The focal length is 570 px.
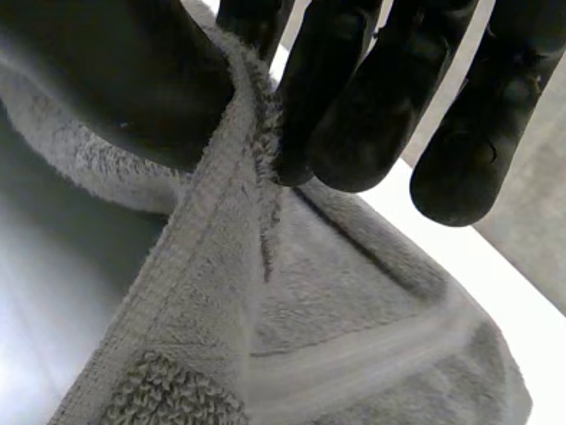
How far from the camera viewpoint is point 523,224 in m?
0.623

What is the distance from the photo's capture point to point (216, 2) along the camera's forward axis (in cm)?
88.5

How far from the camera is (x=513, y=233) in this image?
630 millimetres

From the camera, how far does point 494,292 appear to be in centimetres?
54.7

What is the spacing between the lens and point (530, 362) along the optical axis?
47.3 centimetres

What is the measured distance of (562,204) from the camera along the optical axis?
0.598 metres

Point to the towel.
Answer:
[298, 379]
